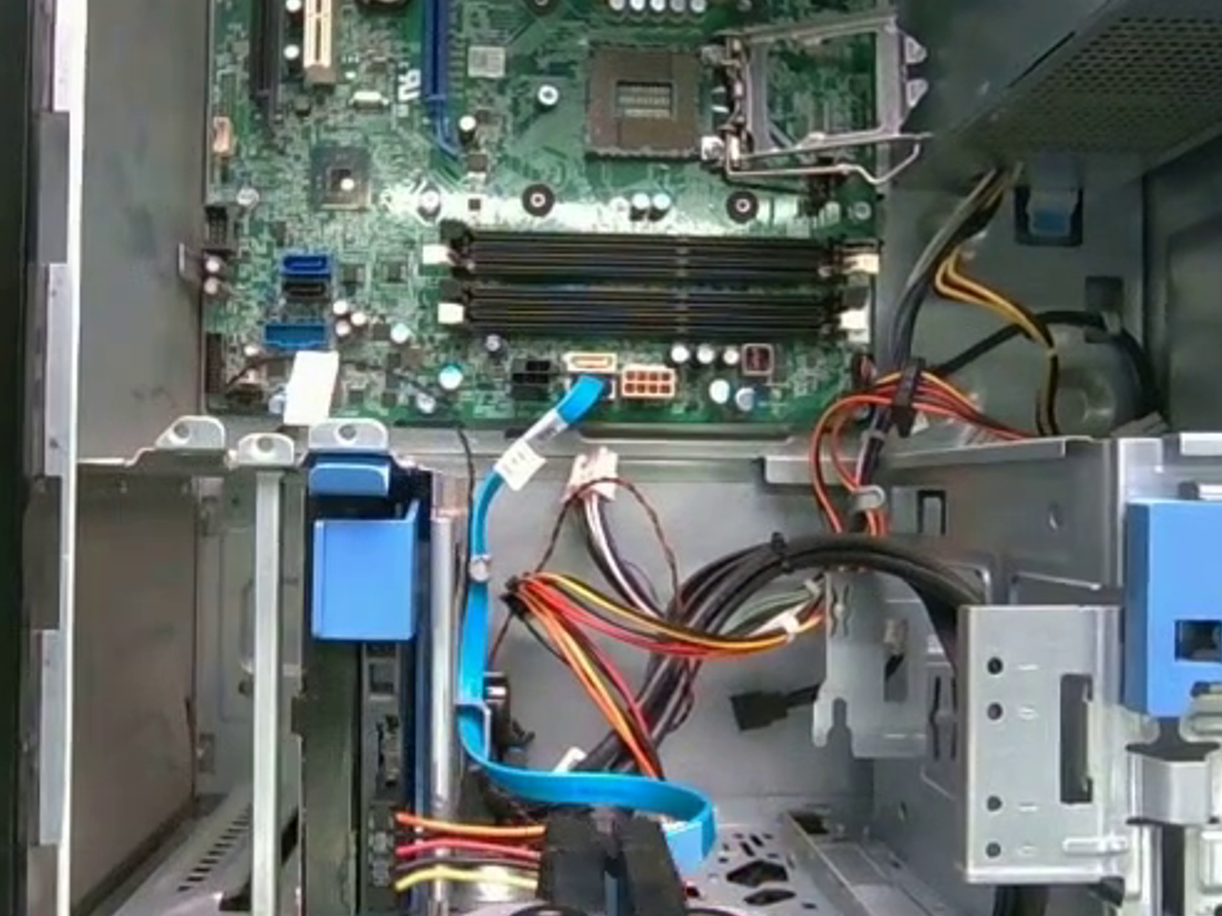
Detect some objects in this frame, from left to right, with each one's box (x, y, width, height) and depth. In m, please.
blue plastic latch: [306, 453, 87, 45], 0.210 m
blue plastic latch: [311, 503, 110, 139], 0.216 m
black memory slot: [453, 231, 378, 55], 0.352 m
black memory slot: [468, 286, 371, 55], 0.353 m
black cable bundle: [881, 169, 134, 204], 0.346 m
black cable bundle: [931, 311, 231, 102], 0.368 m
blue plastic latch: [1013, 187, 72, 59], 0.372 m

